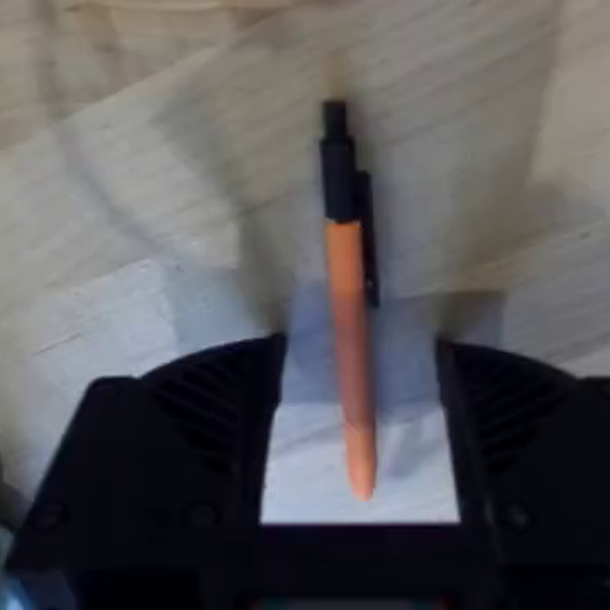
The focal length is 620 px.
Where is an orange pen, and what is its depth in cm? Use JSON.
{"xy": [348, 183], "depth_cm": 17.3}
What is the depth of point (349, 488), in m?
0.241
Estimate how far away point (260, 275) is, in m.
0.197
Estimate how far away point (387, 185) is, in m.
0.183
